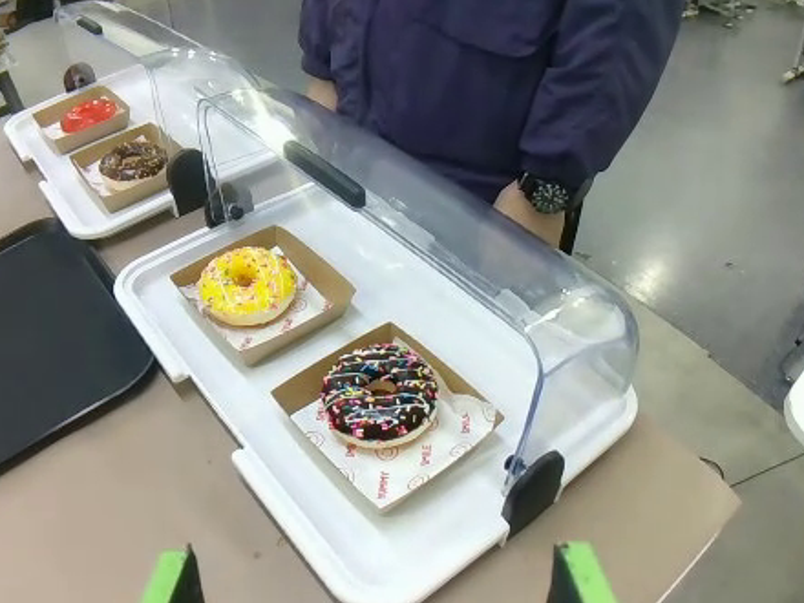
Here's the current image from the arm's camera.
- Edge to edge, how wide is the yellow sprinkled donut located at (245, 284)? Use a full sentence.
- The real-world width of the yellow sprinkled donut located at (245, 284) is close to 4 inches.
- If you stretched a string from the yellow sprinkled donut located at (245, 284) straight to the black tray located at (17, 348), how long would it be? Use a full sentence.
- The vector from the yellow sprinkled donut located at (245, 284) to the black tray located at (17, 348) has a length of 10 inches.
